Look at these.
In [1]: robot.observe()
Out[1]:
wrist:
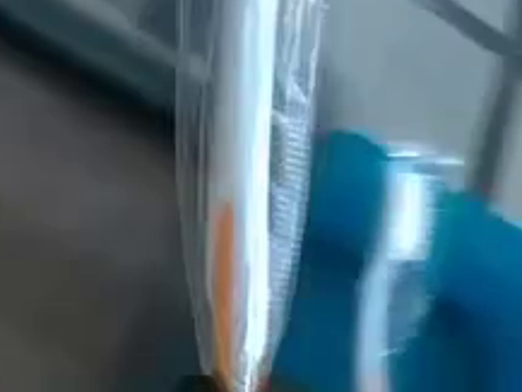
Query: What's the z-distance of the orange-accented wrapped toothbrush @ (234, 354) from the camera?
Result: 0.109 metres
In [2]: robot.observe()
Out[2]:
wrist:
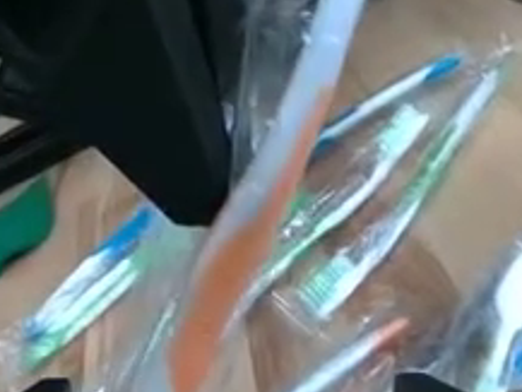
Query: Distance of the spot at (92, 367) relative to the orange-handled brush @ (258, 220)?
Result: 0.281 metres
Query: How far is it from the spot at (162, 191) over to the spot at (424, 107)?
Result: 0.320 metres
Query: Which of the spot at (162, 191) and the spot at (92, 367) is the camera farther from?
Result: the spot at (92, 367)
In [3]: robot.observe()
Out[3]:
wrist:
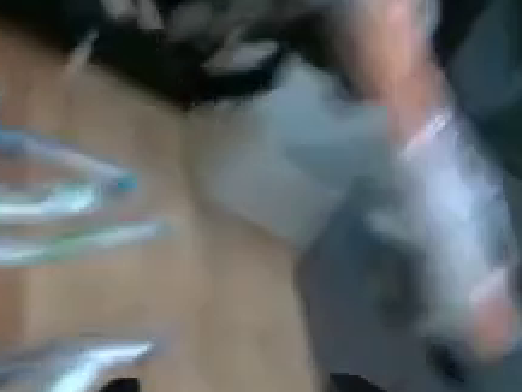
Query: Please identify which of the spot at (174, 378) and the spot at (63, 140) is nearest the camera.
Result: the spot at (174, 378)
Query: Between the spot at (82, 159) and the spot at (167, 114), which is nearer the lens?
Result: the spot at (82, 159)
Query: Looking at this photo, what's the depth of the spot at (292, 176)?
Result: 0.547 metres
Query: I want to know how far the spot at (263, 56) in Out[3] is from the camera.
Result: 0.258 metres
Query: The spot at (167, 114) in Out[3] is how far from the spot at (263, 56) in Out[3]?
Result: 0.387 metres
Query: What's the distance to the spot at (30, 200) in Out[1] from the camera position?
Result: 0.271 metres
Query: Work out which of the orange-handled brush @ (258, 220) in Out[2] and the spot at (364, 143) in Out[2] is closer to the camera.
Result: the orange-handled brush @ (258, 220) in Out[2]
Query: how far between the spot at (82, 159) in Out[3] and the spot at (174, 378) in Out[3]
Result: 0.170 metres
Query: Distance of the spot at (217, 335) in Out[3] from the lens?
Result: 0.454 metres
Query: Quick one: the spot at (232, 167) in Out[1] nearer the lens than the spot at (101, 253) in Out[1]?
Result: yes
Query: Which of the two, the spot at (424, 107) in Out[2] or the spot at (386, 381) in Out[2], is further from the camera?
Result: the spot at (424, 107) in Out[2]
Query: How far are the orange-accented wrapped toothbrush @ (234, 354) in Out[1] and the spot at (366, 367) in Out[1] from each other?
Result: 0.195 metres
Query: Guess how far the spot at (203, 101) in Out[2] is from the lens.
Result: 0.122 metres
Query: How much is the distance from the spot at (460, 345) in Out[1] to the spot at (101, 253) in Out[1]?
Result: 0.154 metres
